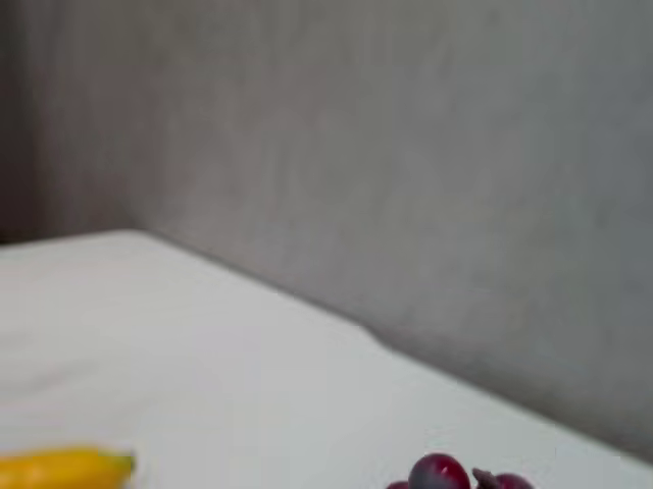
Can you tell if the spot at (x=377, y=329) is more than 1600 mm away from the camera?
No
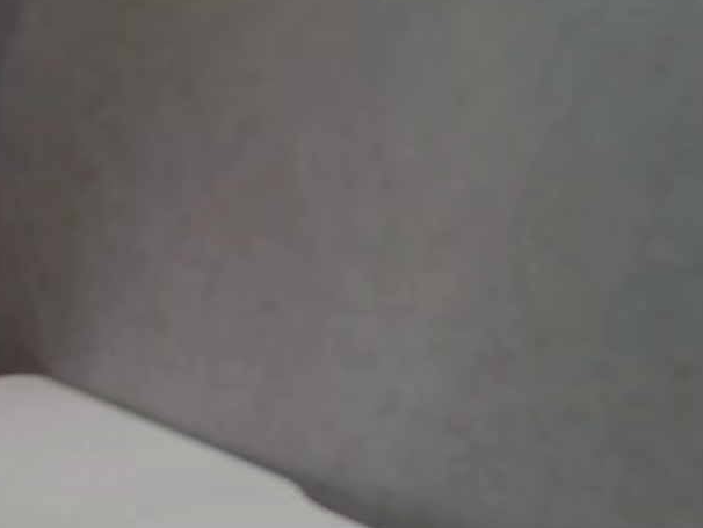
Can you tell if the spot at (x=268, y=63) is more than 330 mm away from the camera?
Yes
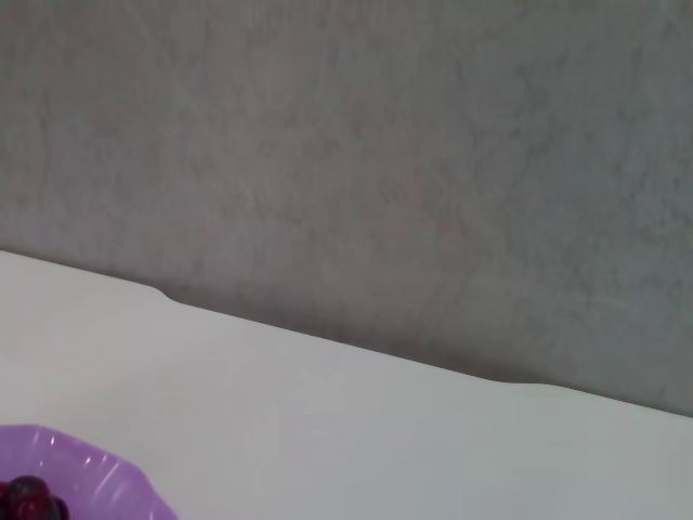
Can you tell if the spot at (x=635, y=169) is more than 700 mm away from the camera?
No
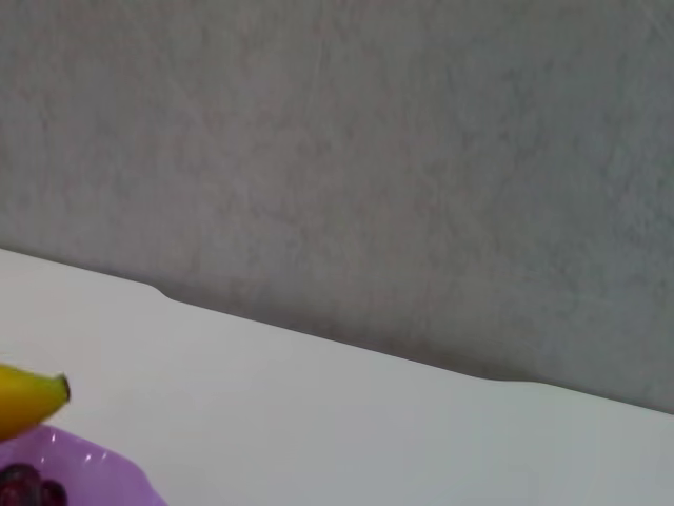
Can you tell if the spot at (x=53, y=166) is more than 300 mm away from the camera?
Yes
